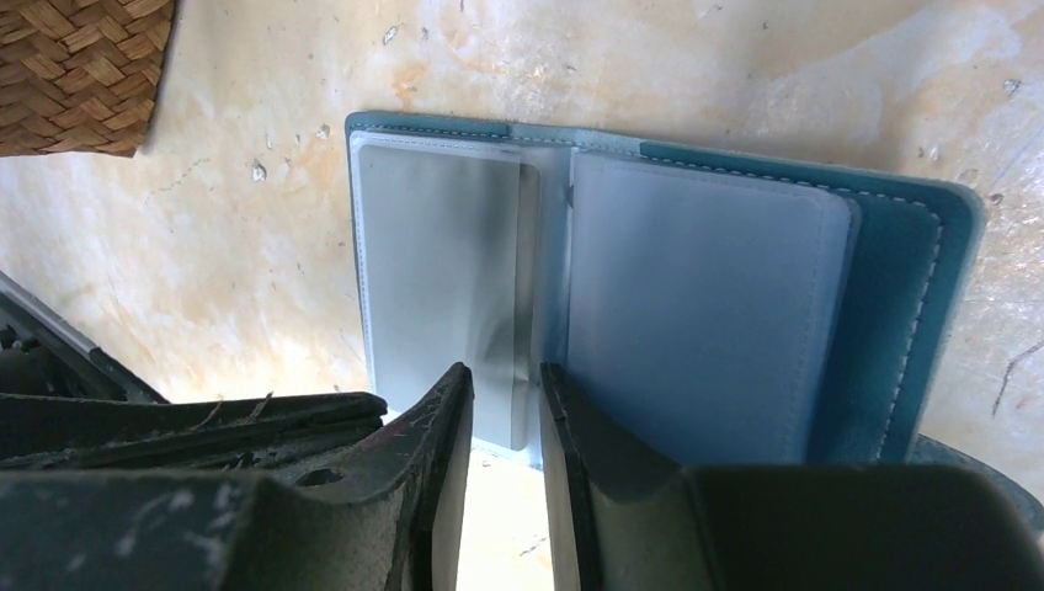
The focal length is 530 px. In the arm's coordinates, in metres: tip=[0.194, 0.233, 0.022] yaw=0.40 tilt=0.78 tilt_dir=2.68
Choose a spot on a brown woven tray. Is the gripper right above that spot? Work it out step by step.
Brown woven tray: at (81, 46)
Spot straight below the gripper: (510, 371)
Error right in the picture ≈ -0.159 m
Error up in the picture ≈ 0.091 m
Picture right, in the arm's axes = (cos(yaw), sin(yaw)) = (cos(0.40), sin(0.40)) = (0.921, 0.389)
Picture up, in the arm's axes = (-sin(yaw), cos(yaw)) = (-0.389, 0.921)
Move = error right * picture right + error up * picture up = -0.159 * (0.921, 0.389) + 0.091 * (-0.389, 0.921) = (-0.182, 0.022) m
Goal = tip + move = (0.194, 0.233) + (-0.182, 0.022) = (0.012, 0.255) m
Length of the move = sqrt((-0.182)^2 + 0.022^2) = 0.183 m
Lined up (within 0.02 m)? 0.183 >= 0.02, so no
